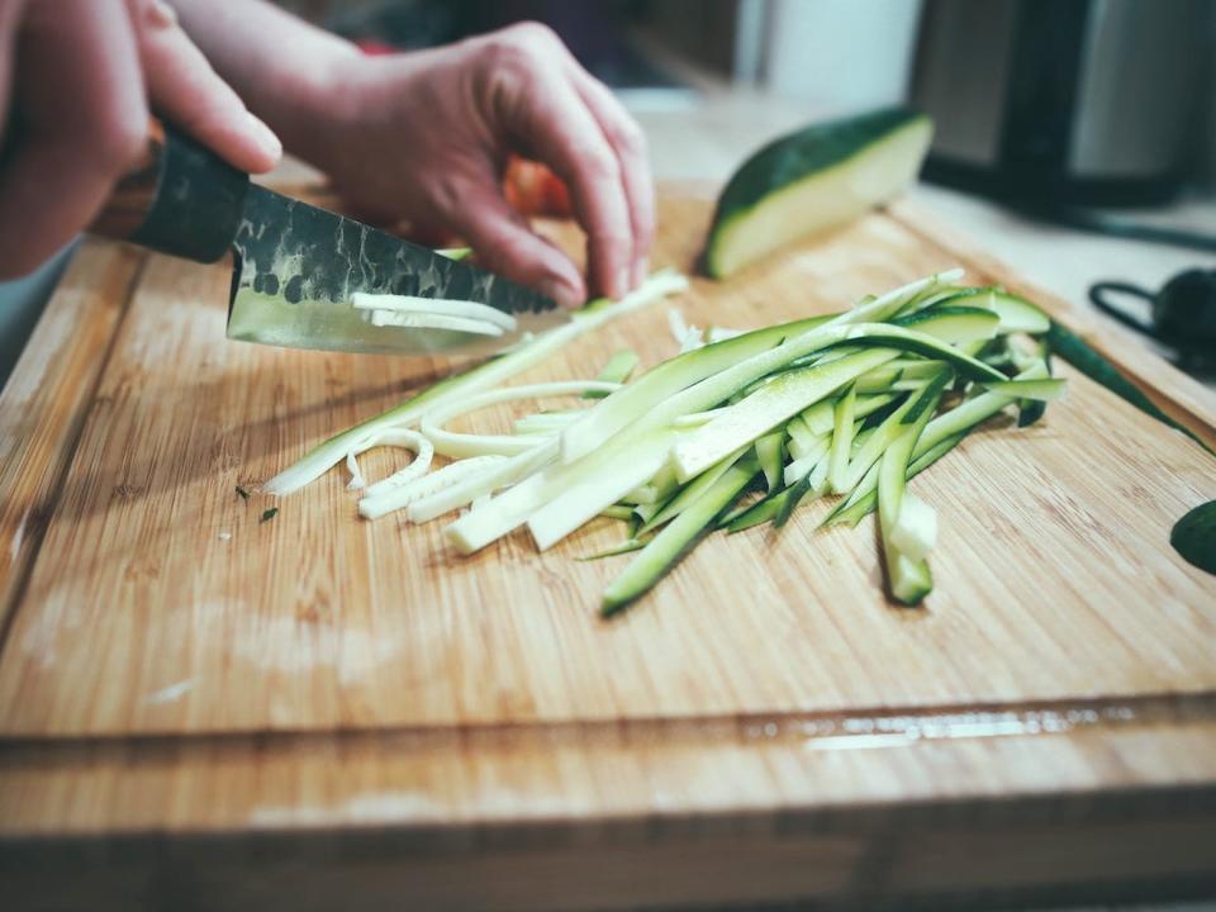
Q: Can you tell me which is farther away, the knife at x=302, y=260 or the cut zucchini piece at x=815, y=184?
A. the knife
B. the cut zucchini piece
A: B. the cut zucchini piece
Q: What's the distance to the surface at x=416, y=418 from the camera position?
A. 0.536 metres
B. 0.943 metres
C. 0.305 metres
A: A. 0.536 metres
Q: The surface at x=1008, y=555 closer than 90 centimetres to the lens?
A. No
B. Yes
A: B. Yes
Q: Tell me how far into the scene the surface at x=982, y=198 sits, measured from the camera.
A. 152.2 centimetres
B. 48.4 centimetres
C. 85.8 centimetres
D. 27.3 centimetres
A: C. 85.8 centimetres
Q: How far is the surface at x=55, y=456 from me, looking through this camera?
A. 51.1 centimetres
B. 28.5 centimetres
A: A. 51.1 centimetres
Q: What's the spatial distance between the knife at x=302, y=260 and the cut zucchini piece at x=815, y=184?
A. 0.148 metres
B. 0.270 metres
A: B. 0.270 metres
